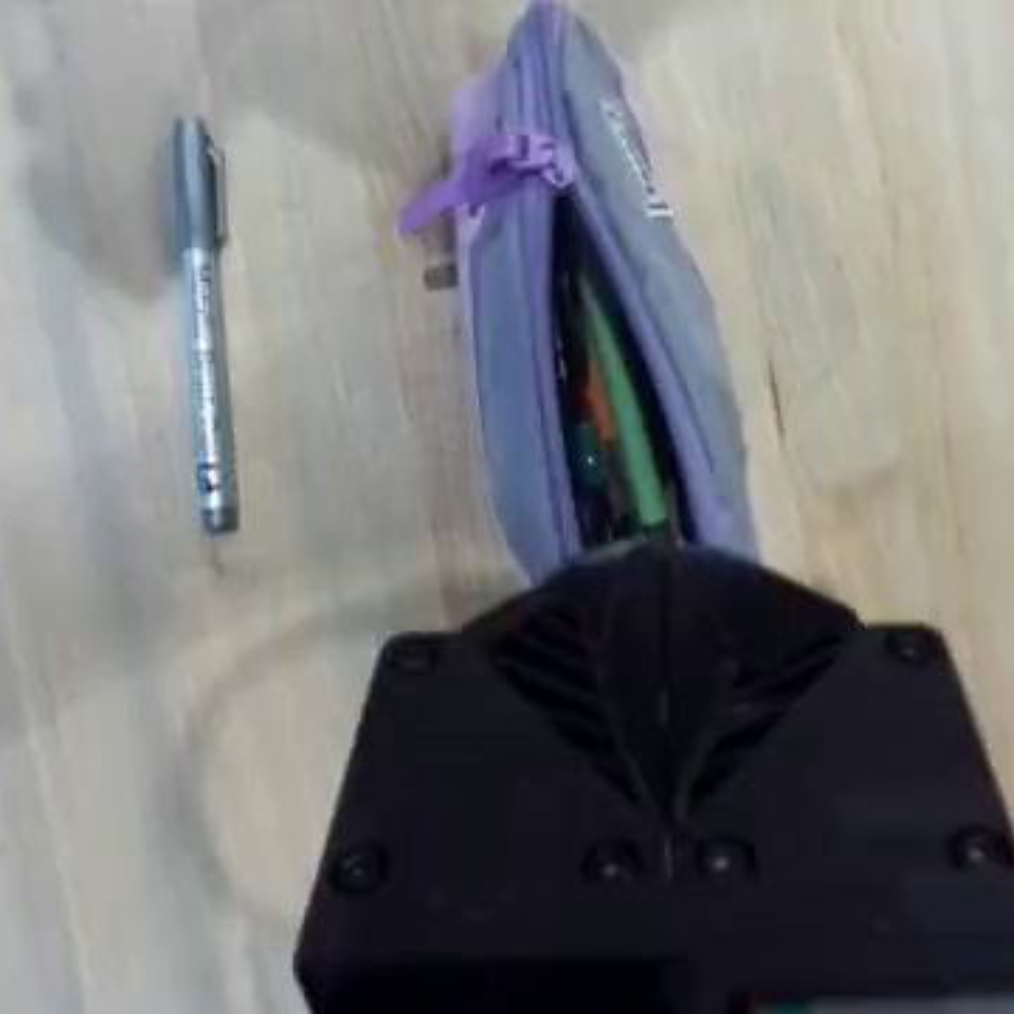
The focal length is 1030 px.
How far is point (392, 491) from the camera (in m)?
0.371
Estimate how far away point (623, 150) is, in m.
0.316
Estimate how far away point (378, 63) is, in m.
0.371
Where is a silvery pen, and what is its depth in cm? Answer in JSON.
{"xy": [204, 322], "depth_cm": 35.5}
